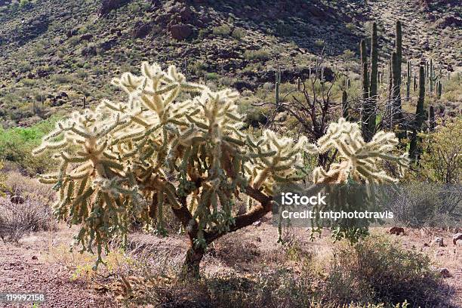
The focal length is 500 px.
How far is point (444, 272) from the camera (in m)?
7.098
